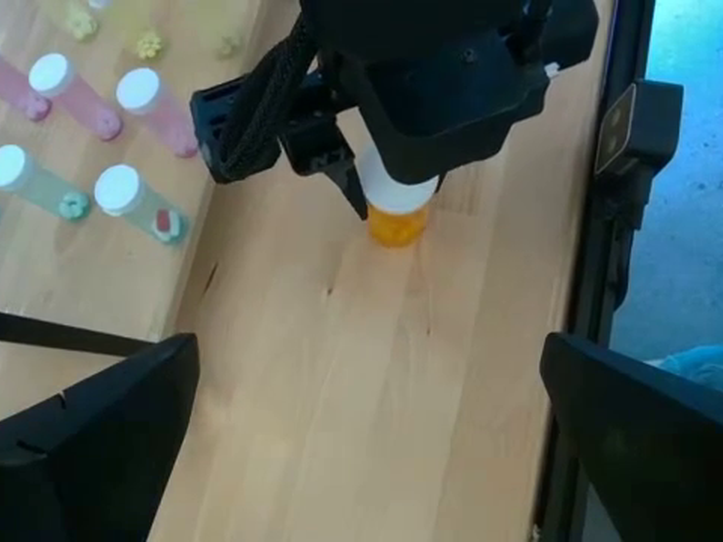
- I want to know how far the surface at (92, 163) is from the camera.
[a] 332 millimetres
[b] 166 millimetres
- a
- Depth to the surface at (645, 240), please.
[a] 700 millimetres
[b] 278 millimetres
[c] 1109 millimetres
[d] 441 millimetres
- c
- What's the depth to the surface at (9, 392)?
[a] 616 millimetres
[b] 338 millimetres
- b
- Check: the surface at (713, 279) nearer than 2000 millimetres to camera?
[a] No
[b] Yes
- b
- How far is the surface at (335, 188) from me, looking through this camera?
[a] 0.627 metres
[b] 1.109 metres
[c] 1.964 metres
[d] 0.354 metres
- d
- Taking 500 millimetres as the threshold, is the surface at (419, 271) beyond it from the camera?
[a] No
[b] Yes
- a
